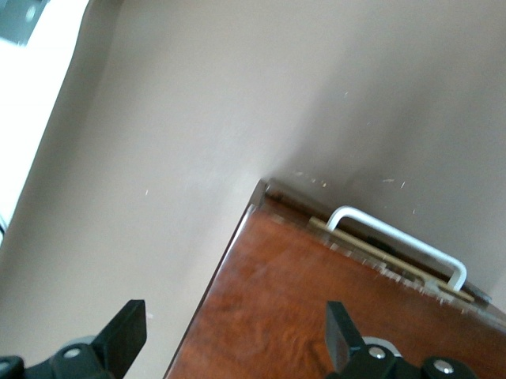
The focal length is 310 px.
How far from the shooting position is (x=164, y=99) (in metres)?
0.481

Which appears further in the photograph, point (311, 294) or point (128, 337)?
point (311, 294)

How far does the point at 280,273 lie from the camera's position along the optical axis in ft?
0.960

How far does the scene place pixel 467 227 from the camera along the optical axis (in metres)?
0.480

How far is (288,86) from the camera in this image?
0.467 meters

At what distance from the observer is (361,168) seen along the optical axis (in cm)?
47.7

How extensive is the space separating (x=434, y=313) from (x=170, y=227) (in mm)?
387

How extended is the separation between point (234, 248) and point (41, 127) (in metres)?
0.398

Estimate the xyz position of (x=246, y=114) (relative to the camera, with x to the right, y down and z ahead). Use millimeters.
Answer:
(-13, -122, 477)

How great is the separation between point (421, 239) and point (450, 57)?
279 mm

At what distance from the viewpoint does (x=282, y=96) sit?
1.540ft

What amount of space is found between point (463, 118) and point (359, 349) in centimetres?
47.6

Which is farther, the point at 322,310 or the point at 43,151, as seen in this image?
the point at 43,151

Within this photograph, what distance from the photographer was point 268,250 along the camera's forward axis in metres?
0.290

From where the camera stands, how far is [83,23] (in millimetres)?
471

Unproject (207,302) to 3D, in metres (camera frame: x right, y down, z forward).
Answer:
(-0.047, 0.108, 0.301)

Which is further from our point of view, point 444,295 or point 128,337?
point 444,295
